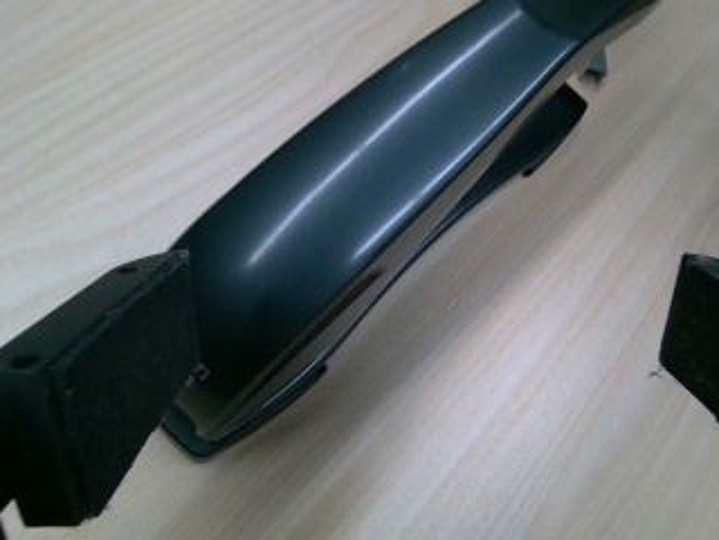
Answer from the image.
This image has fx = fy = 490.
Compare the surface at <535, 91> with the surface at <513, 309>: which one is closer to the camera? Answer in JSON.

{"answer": "surface at <535, 91>"}

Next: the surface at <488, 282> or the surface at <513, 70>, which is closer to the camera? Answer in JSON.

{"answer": "surface at <513, 70>"}

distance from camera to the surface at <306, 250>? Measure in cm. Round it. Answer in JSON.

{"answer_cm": 12}

